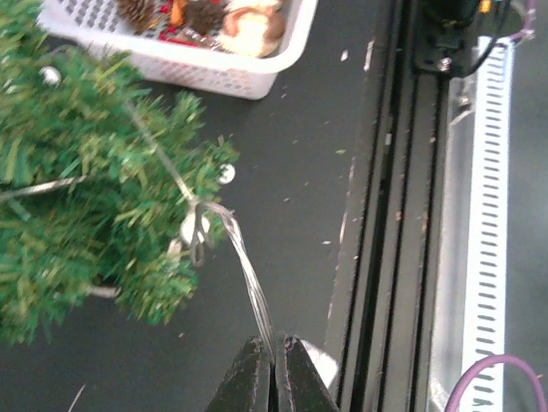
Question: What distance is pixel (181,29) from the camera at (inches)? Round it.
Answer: I'd say 19 inches.

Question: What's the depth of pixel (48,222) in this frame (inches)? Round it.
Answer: About 7 inches.

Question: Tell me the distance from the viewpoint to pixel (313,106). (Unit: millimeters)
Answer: About 463 millimeters.

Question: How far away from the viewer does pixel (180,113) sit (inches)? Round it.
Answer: 10 inches.

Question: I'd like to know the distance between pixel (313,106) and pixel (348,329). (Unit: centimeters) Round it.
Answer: Best guess: 25 centimeters.

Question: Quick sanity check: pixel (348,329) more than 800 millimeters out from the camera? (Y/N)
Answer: N.

